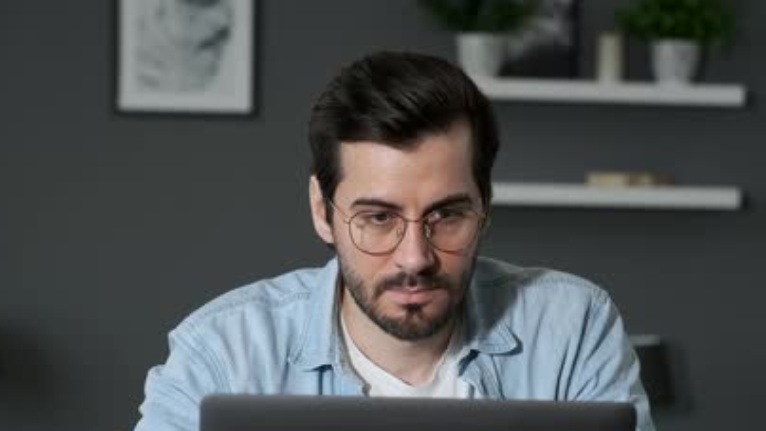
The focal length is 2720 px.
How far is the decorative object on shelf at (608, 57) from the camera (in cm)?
738.3
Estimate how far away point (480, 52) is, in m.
7.247
